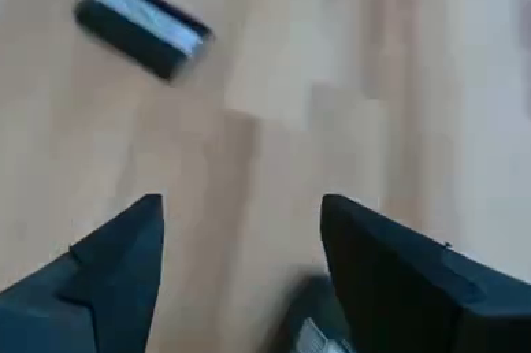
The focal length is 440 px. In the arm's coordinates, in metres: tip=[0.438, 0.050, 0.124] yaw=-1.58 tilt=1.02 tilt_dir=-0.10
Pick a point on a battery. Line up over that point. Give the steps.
Battery: at (141, 25)
Spot straight below the gripper: (198, 325)
Offset right in the image ≈ -0.037 m
Offset up in the image ≈ 0.138 m
Image right, in the arm's axes = (cos(yaw), sin(yaw)) = (cos(-1.58), sin(-1.58)) = (-0.009, -1.000)
Image up, in the arm's axes = (-sin(yaw), cos(yaw)) = (1.000, -0.009)
Move = offset right × image right + offset up × image up = -0.037 × (-0.009, -1.000) + 0.138 × (1.000, -0.009) = (0.138, 0.036) m
Goal = tip + move = (0.438, 0.050) + (0.138, 0.036) = (0.576, 0.086) m
Length of the move = √(0.138² + 0.036²) = 0.143 m
Lined up before moving (within 0.02 m)? 0.143 ≥ 0.02, so no
